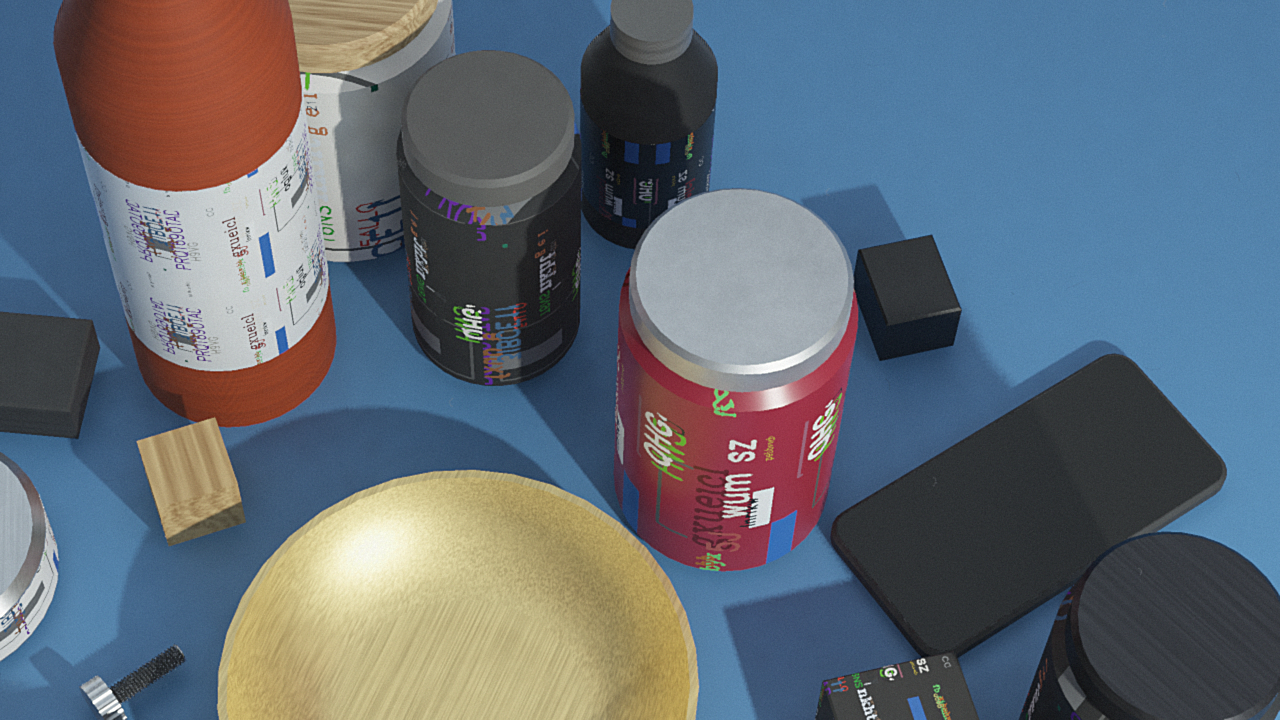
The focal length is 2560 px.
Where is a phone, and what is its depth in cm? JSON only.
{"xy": [1026, 506], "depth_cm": 93.6}
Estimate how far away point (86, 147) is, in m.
0.83
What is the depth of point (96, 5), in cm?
78.2
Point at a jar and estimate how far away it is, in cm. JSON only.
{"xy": [731, 377], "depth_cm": 81.6}
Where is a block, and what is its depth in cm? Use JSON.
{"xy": [906, 297], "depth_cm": 96.2}
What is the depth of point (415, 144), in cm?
86.4
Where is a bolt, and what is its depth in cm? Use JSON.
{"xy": [129, 685], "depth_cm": 88.5}
